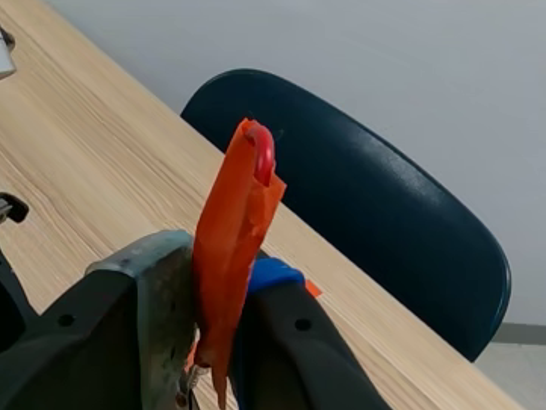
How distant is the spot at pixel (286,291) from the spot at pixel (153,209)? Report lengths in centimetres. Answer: around 48.7cm
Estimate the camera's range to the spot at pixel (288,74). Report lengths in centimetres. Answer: around 104.3cm
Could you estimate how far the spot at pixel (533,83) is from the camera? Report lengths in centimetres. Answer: around 115.3cm
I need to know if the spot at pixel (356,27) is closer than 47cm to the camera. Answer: no
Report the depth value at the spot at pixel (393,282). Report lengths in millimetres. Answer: around 621mm
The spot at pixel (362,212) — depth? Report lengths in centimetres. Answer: around 64.8cm
